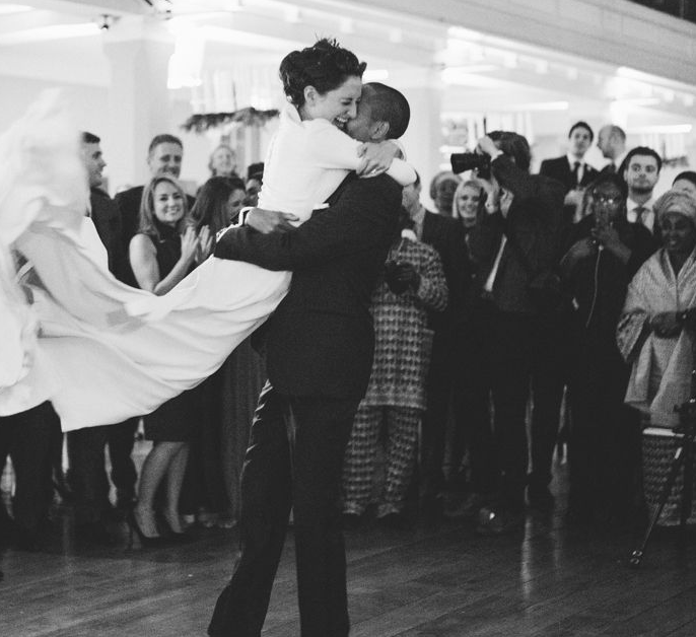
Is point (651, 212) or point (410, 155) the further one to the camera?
point (410, 155)

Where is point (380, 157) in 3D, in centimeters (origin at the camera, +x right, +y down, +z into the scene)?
(9, -44, 356)

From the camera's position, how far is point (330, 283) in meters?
3.58

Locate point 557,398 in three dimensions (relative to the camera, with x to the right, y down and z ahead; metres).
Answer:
(1.05, 0.40, 6.53)

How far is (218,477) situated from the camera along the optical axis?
585 cm

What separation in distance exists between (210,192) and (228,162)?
248 centimetres

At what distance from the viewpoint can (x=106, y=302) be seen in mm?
3588

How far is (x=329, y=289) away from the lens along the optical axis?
358 centimetres

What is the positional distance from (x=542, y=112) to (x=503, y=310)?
13.2m

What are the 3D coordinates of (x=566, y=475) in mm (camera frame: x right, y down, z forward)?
(1238, 887, 7410)

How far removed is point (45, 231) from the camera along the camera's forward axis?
346 centimetres

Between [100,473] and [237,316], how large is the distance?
2.33m

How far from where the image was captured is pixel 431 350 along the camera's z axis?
6532 millimetres

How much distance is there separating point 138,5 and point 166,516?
4903 millimetres

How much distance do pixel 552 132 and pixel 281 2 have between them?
1228 centimetres

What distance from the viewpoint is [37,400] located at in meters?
3.46

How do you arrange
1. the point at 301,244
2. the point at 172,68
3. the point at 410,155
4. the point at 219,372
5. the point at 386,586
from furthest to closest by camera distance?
the point at 410,155, the point at 172,68, the point at 219,372, the point at 386,586, the point at 301,244

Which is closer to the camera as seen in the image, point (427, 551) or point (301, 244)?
point (301, 244)

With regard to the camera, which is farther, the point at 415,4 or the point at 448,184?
the point at 415,4

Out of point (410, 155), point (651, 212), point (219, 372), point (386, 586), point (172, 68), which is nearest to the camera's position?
point (386, 586)

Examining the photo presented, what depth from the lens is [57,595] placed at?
15.3 feet

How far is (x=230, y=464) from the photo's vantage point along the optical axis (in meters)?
5.83

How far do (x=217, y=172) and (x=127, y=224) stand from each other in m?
1.88
